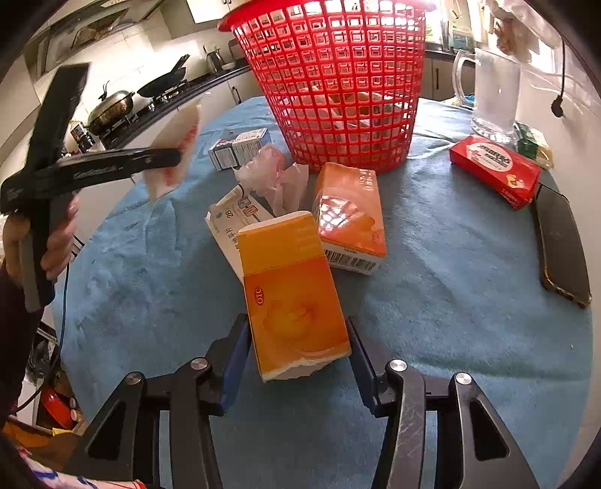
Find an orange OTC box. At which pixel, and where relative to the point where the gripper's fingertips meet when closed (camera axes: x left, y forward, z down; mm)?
[293, 301], offset (3, -21, -17)

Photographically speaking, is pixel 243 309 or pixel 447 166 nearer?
pixel 243 309

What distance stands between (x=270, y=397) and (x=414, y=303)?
4.20 inches

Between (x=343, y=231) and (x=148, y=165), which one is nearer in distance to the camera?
(x=343, y=231)

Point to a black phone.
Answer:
(560,245)

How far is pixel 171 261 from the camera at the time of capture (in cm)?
20.6

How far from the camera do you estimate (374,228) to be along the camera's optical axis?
143 mm

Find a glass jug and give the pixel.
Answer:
(492, 94)

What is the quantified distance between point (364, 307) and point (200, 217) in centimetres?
19.1

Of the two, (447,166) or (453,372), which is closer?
(453,372)

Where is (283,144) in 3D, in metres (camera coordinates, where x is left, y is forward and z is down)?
(0.019, 0.293, -0.161)

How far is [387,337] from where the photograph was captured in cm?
12.6

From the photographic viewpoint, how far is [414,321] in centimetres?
12.7

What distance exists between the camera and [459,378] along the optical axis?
61mm

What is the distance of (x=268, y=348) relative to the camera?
10.1 centimetres

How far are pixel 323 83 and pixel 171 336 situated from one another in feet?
0.74

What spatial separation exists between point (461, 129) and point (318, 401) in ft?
1.29

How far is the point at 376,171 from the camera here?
207 mm

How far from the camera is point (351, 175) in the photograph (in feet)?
0.59

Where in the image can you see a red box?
(496,169)

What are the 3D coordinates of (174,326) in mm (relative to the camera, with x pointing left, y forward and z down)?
(98, 161, 53)

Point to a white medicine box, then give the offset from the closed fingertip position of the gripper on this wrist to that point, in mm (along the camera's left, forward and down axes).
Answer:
(233, 222), offset (55, 61, -68)

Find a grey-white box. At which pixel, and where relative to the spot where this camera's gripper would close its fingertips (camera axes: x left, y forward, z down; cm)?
[240, 151], offset (7.1, 13.1, -17.2)
